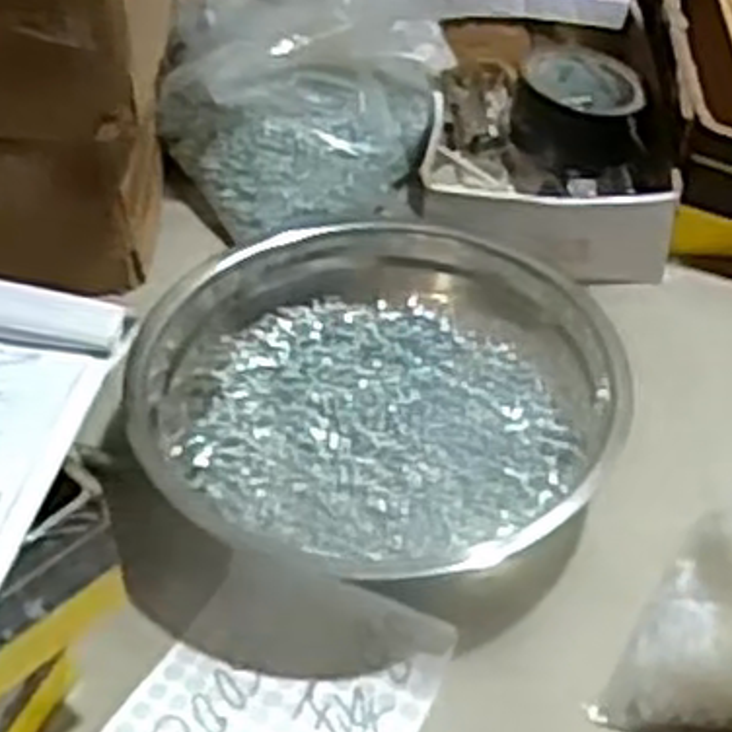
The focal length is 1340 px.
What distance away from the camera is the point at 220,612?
0.67m

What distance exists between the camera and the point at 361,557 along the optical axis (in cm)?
66.3

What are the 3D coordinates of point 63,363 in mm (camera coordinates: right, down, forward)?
(-122, -1, 568)

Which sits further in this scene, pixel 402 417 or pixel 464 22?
pixel 464 22

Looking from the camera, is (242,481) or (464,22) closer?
(242,481)

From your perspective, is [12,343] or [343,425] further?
[343,425]

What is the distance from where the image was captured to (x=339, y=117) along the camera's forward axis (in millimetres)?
863

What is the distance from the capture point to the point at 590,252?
834 mm

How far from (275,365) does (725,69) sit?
1.097 feet

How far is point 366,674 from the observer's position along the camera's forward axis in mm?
650

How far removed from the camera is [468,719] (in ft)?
2.06

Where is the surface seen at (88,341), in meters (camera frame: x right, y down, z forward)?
(-0.112, -0.010, 0.571)

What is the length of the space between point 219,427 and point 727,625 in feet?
0.94

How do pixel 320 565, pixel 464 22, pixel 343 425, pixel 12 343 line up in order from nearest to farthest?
pixel 12 343 < pixel 320 565 < pixel 343 425 < pixel 464 22

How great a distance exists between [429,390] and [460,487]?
79 mm

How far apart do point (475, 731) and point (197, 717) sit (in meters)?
0.13

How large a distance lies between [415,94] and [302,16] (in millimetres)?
86

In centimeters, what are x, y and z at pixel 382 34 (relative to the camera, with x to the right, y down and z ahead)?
(1.2, -21.6, 88.5)

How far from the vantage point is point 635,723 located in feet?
2.03

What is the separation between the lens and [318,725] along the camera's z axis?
24.90 inches

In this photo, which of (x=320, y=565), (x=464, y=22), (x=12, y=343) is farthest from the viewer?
(x=464, y=22)

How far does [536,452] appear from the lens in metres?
0.72
